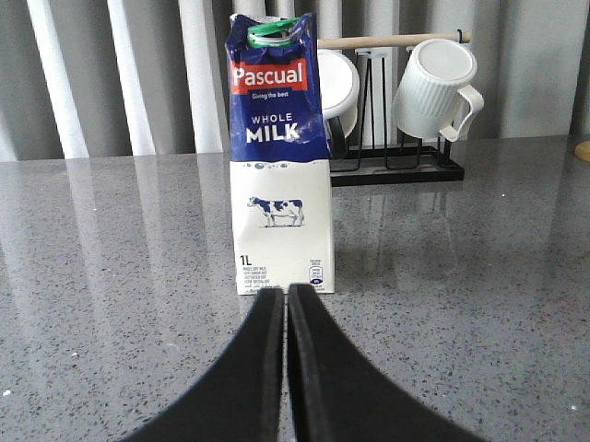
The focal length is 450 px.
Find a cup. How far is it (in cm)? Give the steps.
Location: (433, 89)
Edges: (402, 76), (481, 108)
Size in pixels = √((481 − 402)² + (108 − 76)²) = 85 px
Actual size ≈ 9.9 cm
Depth = focal length × actual size ÷ size in pixels = 450 × 9.9 ÷ 85 = 52.4 cm
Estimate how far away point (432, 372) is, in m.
0.26
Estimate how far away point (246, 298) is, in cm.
34.5
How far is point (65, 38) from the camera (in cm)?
69.4
